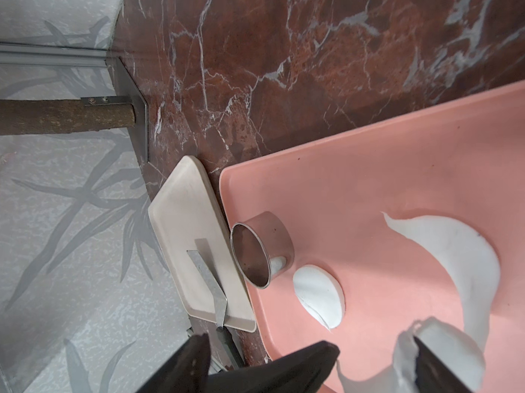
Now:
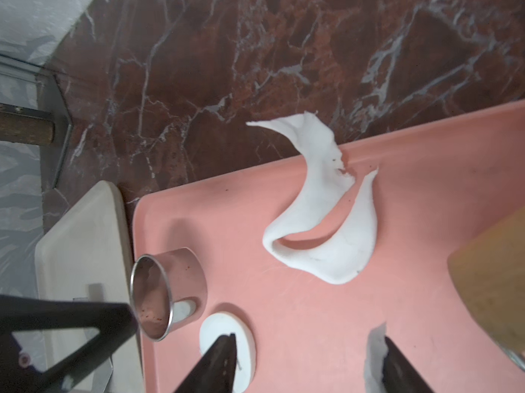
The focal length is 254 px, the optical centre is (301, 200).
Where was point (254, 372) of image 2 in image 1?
[345, 312]
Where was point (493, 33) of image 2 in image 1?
out of view
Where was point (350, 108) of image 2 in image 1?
[431, 58]
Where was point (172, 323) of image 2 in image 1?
[271, 276]
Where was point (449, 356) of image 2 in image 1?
out of view
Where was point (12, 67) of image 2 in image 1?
[85, 57]
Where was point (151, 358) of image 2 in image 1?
[256, 298]
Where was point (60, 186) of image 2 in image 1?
[152, 160]
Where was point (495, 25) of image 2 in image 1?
out of view
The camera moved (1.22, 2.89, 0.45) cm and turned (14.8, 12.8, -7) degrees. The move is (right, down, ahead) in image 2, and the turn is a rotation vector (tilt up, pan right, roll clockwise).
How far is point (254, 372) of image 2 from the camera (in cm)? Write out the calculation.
In image 1: (345, 312)
Lens distortion: small, but non-square pixels can throw off triangulation
Depth ≈ 20.4 cm
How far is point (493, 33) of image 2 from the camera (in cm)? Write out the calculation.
In image 1: out of view, so can't triangulate
Depth ≈ 12.2 cm
